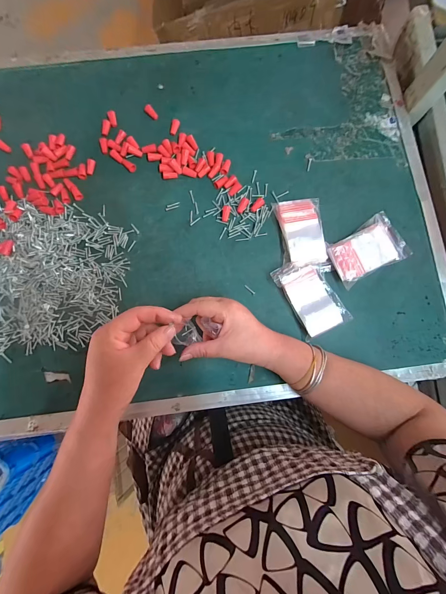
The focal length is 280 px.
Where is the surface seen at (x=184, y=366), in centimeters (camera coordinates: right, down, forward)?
(-5.5, 9.9, 39.2)

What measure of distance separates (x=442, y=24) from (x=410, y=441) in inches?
25.97

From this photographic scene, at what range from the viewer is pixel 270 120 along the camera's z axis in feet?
1.494

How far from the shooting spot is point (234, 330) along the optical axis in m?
0.322

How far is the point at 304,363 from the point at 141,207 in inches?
12.80

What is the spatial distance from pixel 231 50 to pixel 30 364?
0.611m

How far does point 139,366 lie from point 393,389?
0.961 ft

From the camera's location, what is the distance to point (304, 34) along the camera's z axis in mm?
489

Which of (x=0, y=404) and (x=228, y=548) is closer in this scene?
(x=228, y=548)

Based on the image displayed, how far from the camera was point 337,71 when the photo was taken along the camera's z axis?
1.558 ft

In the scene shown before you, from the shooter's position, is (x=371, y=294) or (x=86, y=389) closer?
(x=86, y=389)

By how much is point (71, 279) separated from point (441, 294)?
0.543 metres

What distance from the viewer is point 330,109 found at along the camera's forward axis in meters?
0.459

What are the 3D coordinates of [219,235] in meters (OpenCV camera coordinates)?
(-0.006, -0.093, 0.418)

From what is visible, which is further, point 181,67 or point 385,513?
point 181,67

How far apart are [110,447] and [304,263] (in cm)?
32.9

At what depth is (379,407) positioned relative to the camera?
318mm

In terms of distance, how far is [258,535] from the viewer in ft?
0.700

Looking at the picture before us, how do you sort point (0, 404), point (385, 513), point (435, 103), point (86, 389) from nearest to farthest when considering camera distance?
point (385, 513)
point (86, 389)
point (0, 404)
point (435, 103)

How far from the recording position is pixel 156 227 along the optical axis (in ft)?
1.383

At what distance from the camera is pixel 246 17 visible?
0.780m

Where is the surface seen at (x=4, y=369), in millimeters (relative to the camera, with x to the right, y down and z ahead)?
(-309, 102, 390)

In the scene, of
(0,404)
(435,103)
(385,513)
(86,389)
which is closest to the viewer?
(385,513)
